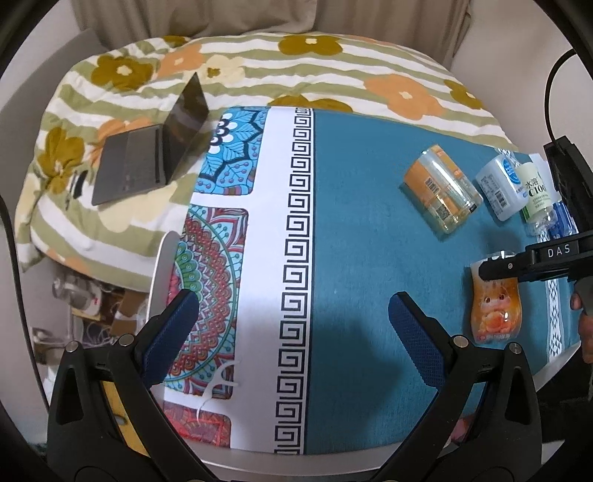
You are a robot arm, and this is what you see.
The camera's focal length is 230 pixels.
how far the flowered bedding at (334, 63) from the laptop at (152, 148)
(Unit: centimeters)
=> About 67.7 centimeters.
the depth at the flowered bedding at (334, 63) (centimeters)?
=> Maybe 67.2 centimeters.
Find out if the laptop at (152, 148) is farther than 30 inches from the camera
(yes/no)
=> no
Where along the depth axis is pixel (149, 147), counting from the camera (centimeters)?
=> I'd say 52.2 centimeters.
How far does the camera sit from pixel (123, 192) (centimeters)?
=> 42.8 centimeters, roughly.
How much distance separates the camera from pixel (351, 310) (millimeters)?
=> 187 millimeters from the camera.
